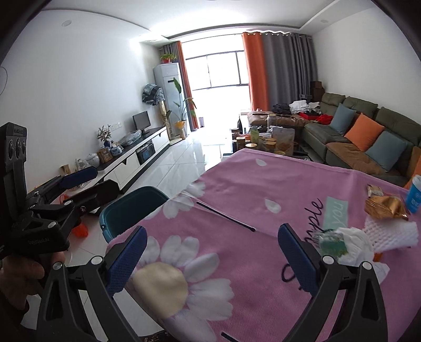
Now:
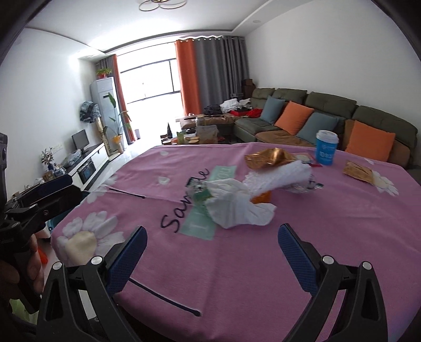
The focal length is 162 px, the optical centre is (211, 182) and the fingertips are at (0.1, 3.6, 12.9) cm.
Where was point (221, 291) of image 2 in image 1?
out of view
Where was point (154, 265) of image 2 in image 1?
[275, 331]
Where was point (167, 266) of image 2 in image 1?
[291, 333]
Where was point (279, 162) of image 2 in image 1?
[395, 215]
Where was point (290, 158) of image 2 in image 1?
[403, 212]
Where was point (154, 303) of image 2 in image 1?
out of view
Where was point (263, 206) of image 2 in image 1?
[379, 266]
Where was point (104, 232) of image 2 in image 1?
[199, 274]
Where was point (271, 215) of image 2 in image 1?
[384, 276]
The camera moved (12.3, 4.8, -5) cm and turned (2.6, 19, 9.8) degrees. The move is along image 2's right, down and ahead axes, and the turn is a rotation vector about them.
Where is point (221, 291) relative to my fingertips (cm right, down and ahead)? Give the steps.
Same point in image 1: out of view, so can't triangulate
Depth: about 13.6 cm
Right of the camera: about 0.9 cm
Down from the camera: about 10.9 cm
Offset = (right, down, depth) - fingertips = (0.9, 10.9, 13.6) - (0.1, 3.6, 12.9) = (0.8, 7.3, 0.7) cm
Would the fingertips close on that exact spot? no
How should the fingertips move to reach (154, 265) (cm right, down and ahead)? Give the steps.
Same point in image 1: (275, 331)
Lens distortion: too large to triangulate
Depth: about 16.6 cm
Right of the camera: about -6.9 cm
Down from the camera: about 9.9 cm
Offset = (right, down, depth) - fingertips = (-6.9, 9.9, 16.6) - (0.1, 3.6, 12.9) = (-7.0, 6.3, 3.7) cm
Would the fingertips close on that exact spot? no
